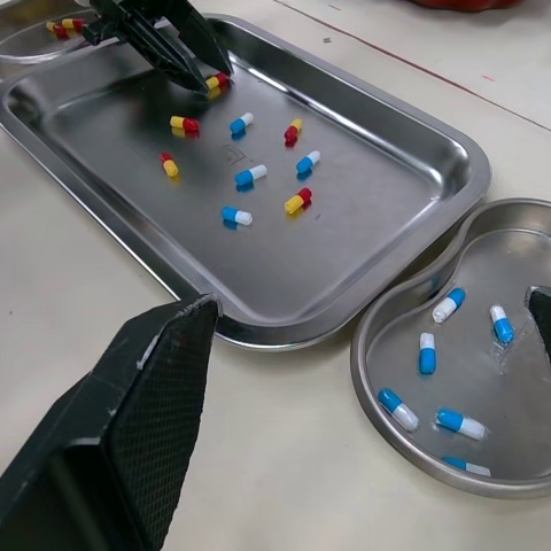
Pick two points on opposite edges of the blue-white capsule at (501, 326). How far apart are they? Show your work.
Actual span ≈ 2.0 cm
Opposite edges: (492, 306), (509, 342)
Span in the image = sqrt((509 - 492)^2 + (342 - 306)^2) = 40 px
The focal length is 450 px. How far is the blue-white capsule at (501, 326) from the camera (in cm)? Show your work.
Depth = focal length * actual span / span in the image = 450 * 2.0 / 40 = 22.5 cm
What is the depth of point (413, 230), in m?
0.269
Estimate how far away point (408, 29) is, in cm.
43.4
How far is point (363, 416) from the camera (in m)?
0.196
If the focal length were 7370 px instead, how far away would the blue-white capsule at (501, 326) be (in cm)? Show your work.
Depth = focal length * actual span / span in the image = 7370 * 2.0 / 40 = 368.5 cm
